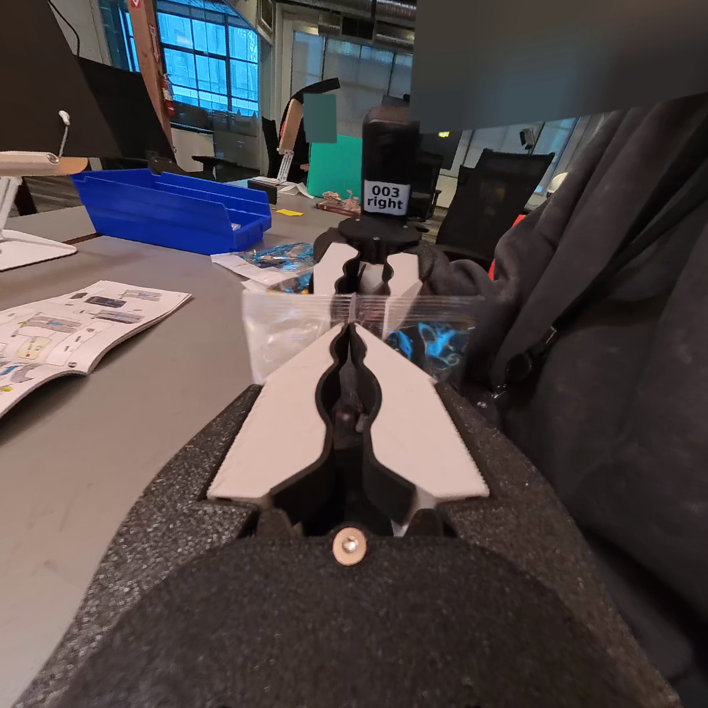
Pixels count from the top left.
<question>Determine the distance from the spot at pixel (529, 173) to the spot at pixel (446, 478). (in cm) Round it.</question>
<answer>Approx. 143 cm</answer>
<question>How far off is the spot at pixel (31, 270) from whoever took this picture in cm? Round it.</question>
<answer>Approx. 42 cm</answer>
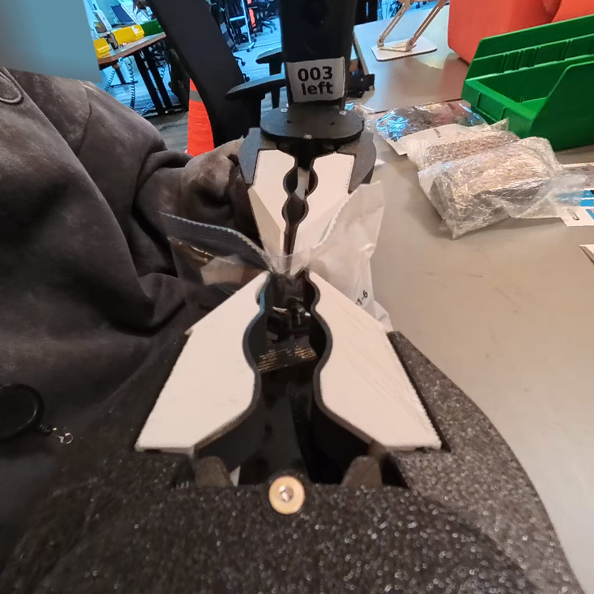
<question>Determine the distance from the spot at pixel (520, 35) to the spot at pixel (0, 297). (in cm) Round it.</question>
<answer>Approx. 73 cm</answer>
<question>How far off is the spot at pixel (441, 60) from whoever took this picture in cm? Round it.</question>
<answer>Approx. 82 cm</answer>
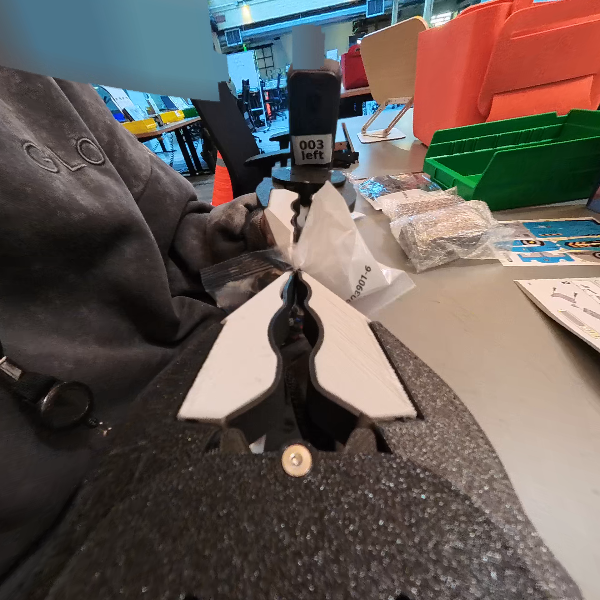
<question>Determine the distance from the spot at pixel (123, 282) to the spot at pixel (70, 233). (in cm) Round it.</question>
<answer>Approx. 6 cm</answer>
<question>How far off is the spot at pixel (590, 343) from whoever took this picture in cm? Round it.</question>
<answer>Approx. 22 cm</answer>
